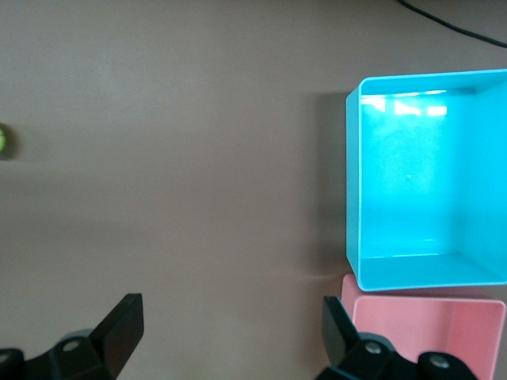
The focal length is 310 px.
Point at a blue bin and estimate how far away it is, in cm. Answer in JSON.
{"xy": [426, 134], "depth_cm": 53.3}
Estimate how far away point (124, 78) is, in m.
0.52
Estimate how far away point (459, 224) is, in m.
0.56
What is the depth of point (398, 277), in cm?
49.9
